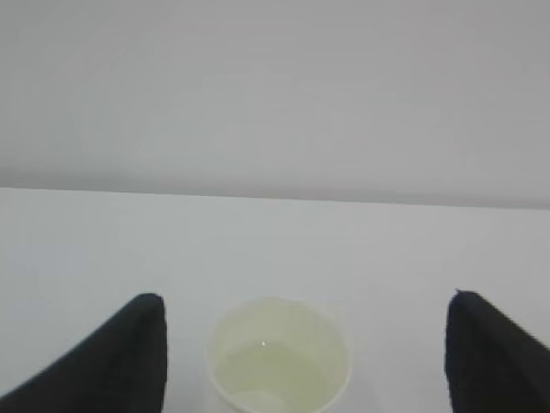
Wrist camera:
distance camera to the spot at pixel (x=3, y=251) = 412 millimeters
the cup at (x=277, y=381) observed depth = 314 millimeters
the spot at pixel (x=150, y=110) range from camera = 472 millimeters
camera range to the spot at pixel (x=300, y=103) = 495 millimeters
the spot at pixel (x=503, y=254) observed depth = 544 millimeters
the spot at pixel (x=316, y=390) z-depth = 286 millimeters
